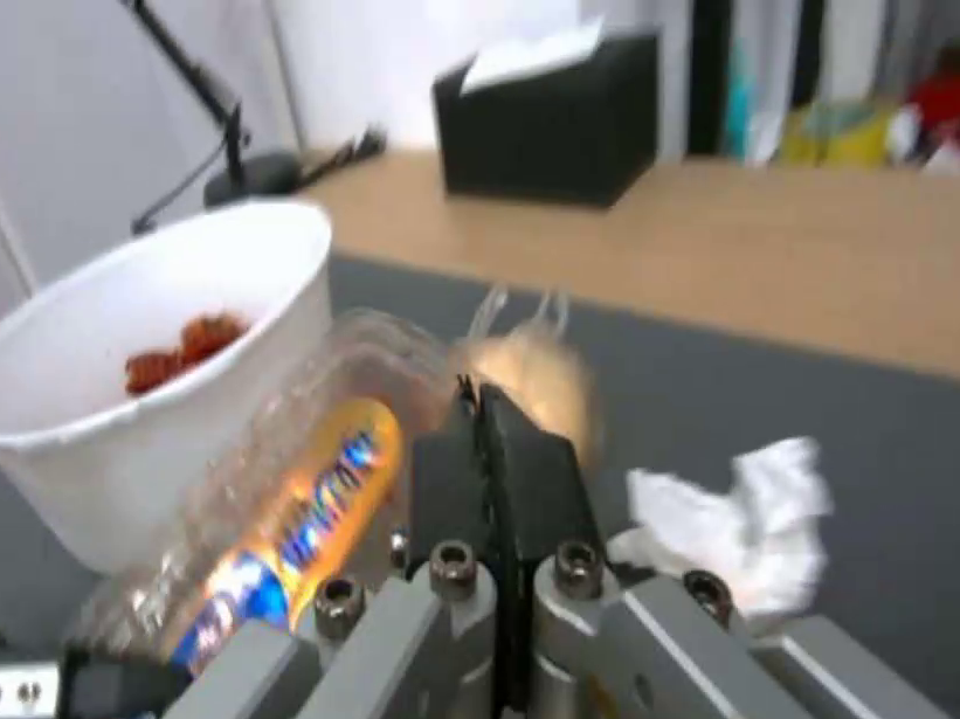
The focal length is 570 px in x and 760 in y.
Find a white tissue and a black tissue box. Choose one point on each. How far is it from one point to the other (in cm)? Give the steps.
White tissue: at (501, 62), depth ≈ 57.7 cm
Black tissue box: at (564, 136), depth ≈ 52.6 cm
Offset in the image plane ≈ 9.1 cm
Depth offset = 57.7 − 52.6 = 5.1 cm
Total distance = √(offset in the image plane² + depth offset²) = √(9.1² + 5.1²) = 10.4 cm
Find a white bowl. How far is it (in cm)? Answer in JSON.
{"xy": [103, 460], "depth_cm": 26.5}
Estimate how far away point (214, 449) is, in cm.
29.1
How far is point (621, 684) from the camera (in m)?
0.078
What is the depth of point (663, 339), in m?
0.359
